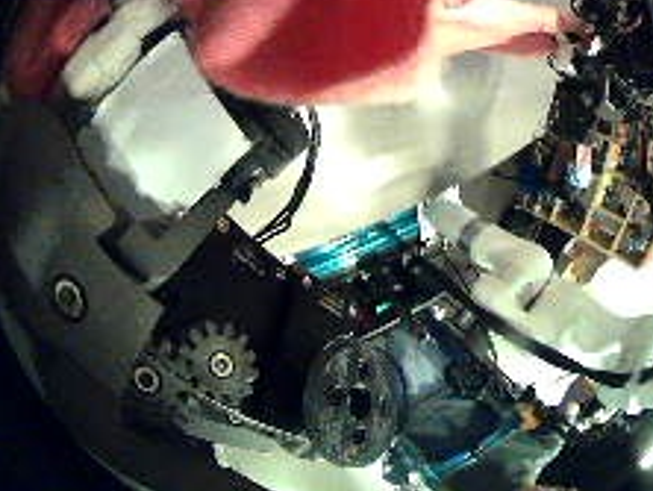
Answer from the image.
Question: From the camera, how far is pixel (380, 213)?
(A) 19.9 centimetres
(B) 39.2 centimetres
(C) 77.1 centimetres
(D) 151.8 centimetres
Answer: B

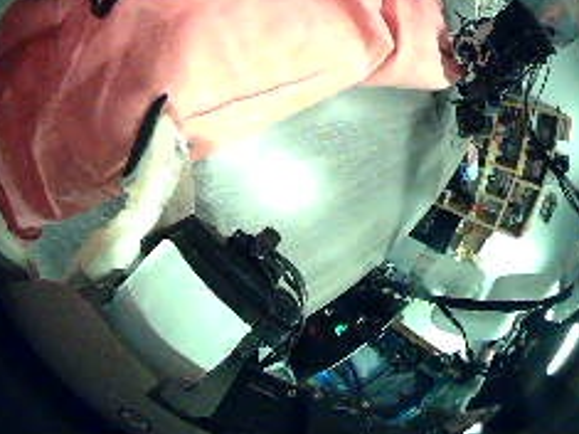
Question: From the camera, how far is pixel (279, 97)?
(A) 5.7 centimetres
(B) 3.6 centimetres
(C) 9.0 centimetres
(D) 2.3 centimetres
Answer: C

